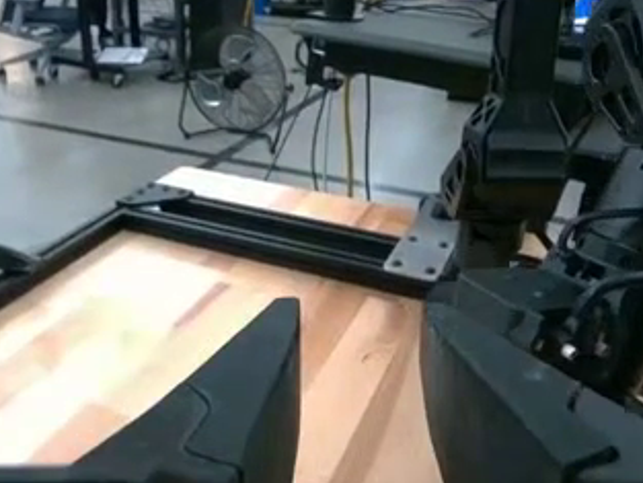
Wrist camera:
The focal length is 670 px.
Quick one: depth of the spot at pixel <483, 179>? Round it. about 20 in
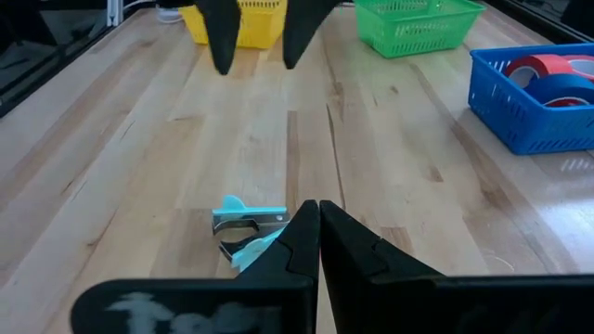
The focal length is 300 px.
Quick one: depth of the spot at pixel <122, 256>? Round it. about 8 in
